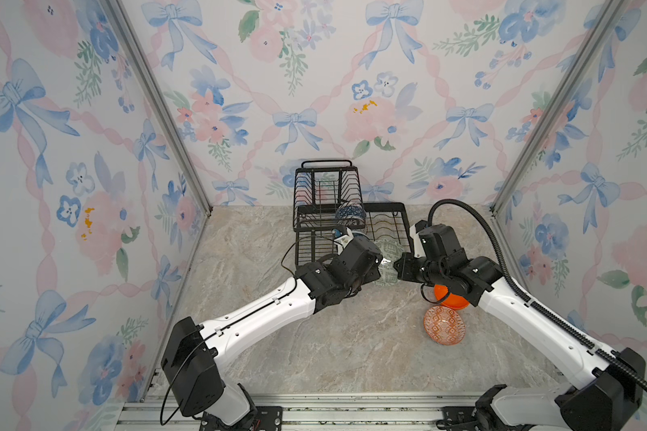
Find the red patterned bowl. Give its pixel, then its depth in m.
(444, 325), 0.904 m
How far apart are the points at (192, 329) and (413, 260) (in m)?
0.474
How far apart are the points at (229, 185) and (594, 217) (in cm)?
116.9
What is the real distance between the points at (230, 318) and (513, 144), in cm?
106.1
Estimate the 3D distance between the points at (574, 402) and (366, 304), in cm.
58.6
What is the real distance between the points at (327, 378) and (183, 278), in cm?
62.5
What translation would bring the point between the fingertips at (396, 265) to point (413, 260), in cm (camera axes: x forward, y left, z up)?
-9.9, -2.0, 2.0
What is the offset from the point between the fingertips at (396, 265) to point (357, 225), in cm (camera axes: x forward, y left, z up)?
4.7, 9.9, 10.7
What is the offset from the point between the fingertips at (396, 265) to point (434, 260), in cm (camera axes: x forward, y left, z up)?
-19.0, -3.8, 2.5
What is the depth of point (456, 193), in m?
1.210
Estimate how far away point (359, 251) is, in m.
0.551
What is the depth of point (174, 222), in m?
1.033
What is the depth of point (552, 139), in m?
0.947
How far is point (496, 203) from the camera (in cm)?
122.4
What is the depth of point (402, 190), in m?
1.206
